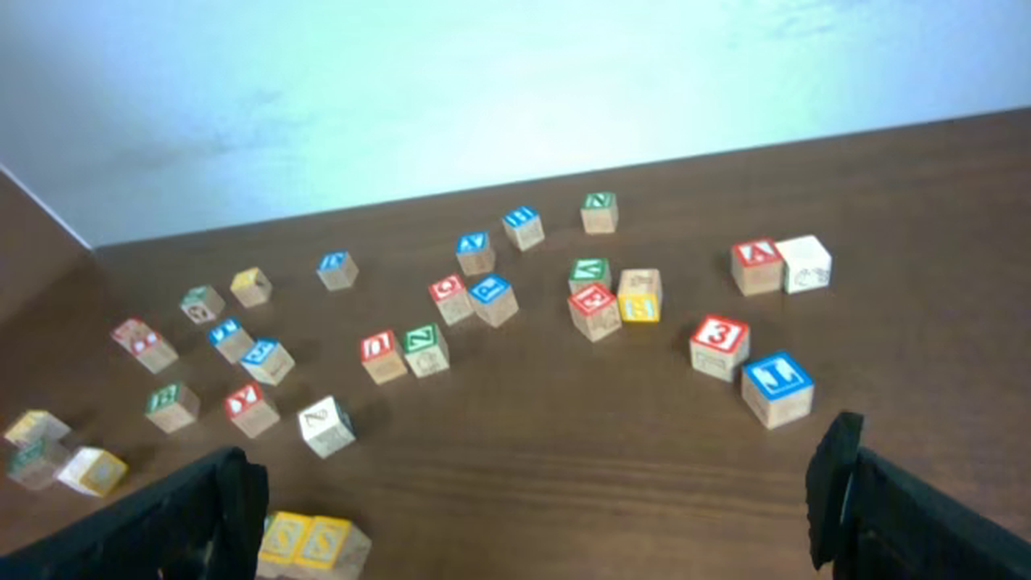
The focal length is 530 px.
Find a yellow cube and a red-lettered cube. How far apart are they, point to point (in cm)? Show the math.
Yellow cube: at (638, 292), depth ≈ 41.6 cm
Red-lettered cube: at (592, 303), depth ≈ 42.0 cm
Offset in the image plane ≈ 3.8 cm
Depth offset = 42.0 - 41.6 = 0.4 cm
Distance = √(offset in the image plane² + depth offset²) = √(3.8² + 0.4²) = 3.8 cm
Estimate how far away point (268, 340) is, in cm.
50.6
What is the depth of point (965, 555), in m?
0.062
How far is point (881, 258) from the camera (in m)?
0.412
